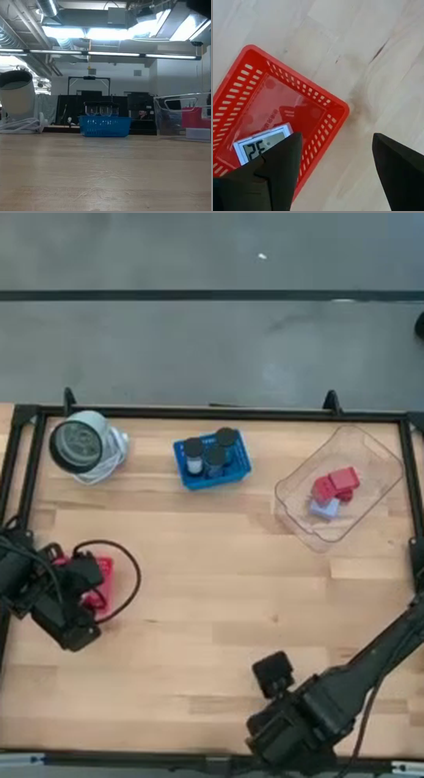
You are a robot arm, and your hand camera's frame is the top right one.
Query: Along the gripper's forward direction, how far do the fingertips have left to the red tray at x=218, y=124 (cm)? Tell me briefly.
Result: I'd say 8.2 centimeters.
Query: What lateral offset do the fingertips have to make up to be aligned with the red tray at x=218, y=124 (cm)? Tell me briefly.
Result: Approximately 11.5 centimeters left.
